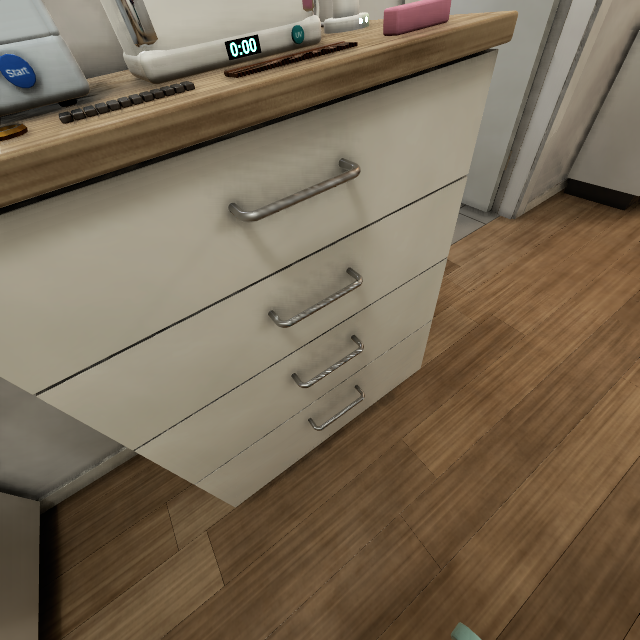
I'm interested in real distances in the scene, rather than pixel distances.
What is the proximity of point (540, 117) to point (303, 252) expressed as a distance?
1489 mm

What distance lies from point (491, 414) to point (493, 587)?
418 mm

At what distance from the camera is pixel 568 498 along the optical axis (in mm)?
741

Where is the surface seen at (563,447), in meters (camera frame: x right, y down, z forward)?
(0.679, 0.355, 0.818)

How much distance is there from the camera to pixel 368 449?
87.7cm

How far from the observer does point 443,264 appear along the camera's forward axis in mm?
626

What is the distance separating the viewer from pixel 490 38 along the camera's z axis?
13.60 inches

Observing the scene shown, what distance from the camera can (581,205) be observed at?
5.117 ft

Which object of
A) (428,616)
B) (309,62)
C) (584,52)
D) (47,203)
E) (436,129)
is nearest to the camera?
(47,203)

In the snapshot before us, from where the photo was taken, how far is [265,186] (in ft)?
1.007

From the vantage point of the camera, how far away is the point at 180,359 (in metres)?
0.374

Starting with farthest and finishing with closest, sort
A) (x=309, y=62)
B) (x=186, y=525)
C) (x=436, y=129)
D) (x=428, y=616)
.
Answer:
1. (x=186, y=525)
2. (x=428, y=616)
3. (x=436, y=129)
4. (x=309, y=62)

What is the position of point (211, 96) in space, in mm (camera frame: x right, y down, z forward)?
(-85, -175, 230)

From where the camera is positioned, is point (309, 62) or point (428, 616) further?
point (428, 616)

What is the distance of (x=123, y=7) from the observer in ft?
0.864

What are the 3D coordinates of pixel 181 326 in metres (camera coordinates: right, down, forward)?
(-0.164, 0.008, 0.347)

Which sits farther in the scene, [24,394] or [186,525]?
[186,525]

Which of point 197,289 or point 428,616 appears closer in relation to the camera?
point 197,289

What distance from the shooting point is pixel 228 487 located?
65.7cm

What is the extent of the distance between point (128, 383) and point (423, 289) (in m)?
0.558

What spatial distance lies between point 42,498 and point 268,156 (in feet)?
3.754

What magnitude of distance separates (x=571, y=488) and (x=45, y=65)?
47.43 inches

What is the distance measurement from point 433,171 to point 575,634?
3.081ft
